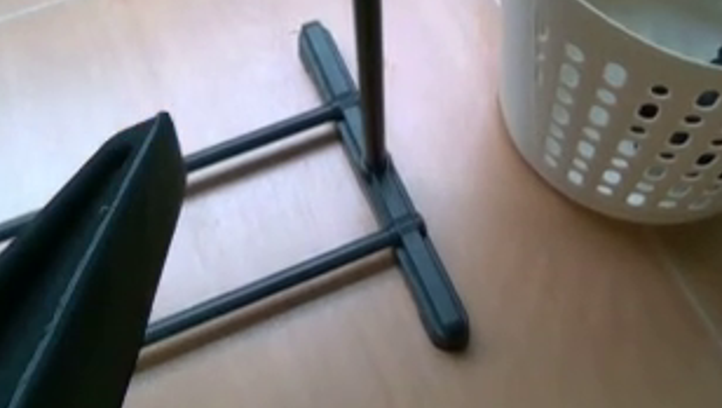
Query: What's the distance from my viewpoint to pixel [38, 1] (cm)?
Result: Roughly 93.3 cm.
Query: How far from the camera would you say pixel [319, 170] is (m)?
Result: Roughly 0.829 m.
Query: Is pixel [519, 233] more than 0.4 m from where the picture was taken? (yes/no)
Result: Yes.
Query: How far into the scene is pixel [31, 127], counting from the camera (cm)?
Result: Roughly 86.3 cm.
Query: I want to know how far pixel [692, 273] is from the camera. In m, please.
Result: Roughly 0.766 m.
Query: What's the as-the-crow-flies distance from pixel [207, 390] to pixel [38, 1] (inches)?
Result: Roughly 20.6 in.
